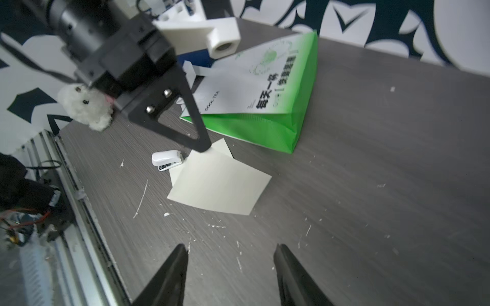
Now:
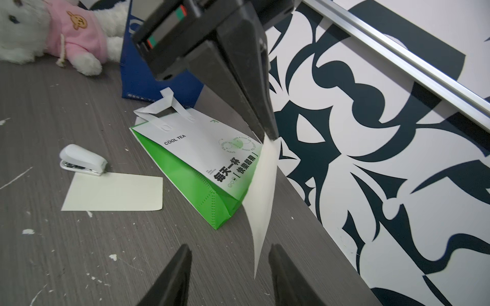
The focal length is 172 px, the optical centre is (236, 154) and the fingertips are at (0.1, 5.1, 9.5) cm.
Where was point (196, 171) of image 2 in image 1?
[240, 113]
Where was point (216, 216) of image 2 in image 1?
[284, 141]
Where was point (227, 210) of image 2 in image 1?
[289, 129]
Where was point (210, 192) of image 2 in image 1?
[267, 124]
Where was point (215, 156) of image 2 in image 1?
[250, 88]
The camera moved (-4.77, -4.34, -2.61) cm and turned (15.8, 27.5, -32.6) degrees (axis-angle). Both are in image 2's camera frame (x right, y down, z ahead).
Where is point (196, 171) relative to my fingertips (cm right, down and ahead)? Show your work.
Match in image 1: (240, 113)
Lens distortion: small
With the camera's turn undone = (240, 113) rotated by (-15.8, -27.5, 32.6) degrees = (167, 143)
Disparity in x = 167 − 196 = -29 px
Pixels from centre = 167 − 236 = -69 px
Depth = (focal length × move right − pixels from centre × move ahead) ÷ disparity = (172 × (-4.77) − (-69) × (-2.61)) ÷ (-29) = (-820.44 − 180.09) ÷ (-29) = -1000.53 ÷ (-29) = 34.5 cm
Right of the camera ≈ -7.9 cm
Down from the camera ≈ 3.2 cm
Offset = (right, down, depth) − fingertips = (-7.9, 3.2, 34.5) − (0.1, 5.1, 9.5) = (-8.0, -1.9, 25.0) cm
Between the fingers? no
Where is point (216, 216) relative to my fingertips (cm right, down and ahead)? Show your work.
Match in image 1: (284, 141)
Lens distortion: small
With the camera's turn undone = (284, 141) rotated by (-15.8, -27.5, 32.6) degrees = (189, 192)
Disparity in x = 189 − 216 = -27 px
Pixels from centre = 189 − 236 = -47 px
Depth = (focal length × move right − pixels from centre × move ahead) ÷ disparity = (172 × (-4.77) − (-47) × (-2.61)) ÷ (-27) = (-820.44 − 122.67) ÷ (-27) = -943.11 ÷ (-27) = 34.9 cm
Right of the camera ≈ -4.1 cm
Down from the camera ≈ 11.7 cm
Offset = (right, down, depth) − fingertips = (-4.1, 11.7, 34.9) − (0.1, 5.1, 9.5) = (-4.2, 6.6, 25.4) cm
Between the fingers? no
